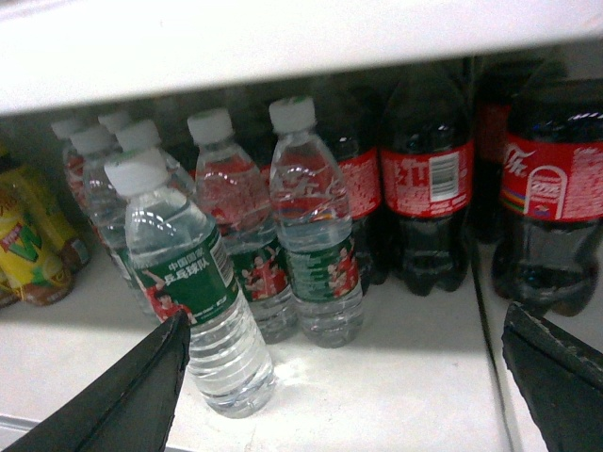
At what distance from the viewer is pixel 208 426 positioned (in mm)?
316

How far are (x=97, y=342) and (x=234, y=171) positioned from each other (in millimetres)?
292

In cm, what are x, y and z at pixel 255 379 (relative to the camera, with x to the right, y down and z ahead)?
(-4.3, 11.7, 30.0)

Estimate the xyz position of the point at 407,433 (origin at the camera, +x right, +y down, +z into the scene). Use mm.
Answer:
(74, 151, 281)

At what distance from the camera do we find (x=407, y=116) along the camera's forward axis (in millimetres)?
302

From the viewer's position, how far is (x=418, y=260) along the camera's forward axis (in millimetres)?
366

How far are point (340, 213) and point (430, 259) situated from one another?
4.81 inches

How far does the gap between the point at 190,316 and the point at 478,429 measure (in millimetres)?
222

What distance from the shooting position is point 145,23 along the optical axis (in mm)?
118

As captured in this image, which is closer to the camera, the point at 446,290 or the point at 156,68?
the point at 156,68

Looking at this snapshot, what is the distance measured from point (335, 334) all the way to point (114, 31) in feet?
0.959

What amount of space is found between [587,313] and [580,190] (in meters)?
0.136

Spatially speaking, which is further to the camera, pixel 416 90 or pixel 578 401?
pixel 416 90

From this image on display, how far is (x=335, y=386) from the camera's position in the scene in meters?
0.325

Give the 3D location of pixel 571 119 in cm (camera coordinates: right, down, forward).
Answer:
(17.2, -7.6, 24.3)

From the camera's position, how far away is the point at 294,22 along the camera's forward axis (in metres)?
0.109

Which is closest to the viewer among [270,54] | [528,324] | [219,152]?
[528,324]

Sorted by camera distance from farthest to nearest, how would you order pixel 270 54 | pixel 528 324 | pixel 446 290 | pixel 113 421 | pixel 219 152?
pixel 446 290 > pixel 219 152 > pixel 270 54 > pixel 528 324 > pixel 113 421

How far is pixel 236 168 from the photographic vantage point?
29.3 centimetres

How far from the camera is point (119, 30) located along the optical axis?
121mm

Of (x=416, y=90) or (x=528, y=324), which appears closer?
(x=528, y=324)

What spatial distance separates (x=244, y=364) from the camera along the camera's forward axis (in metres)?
0.286

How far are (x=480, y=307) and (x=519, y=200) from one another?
13.0 cm
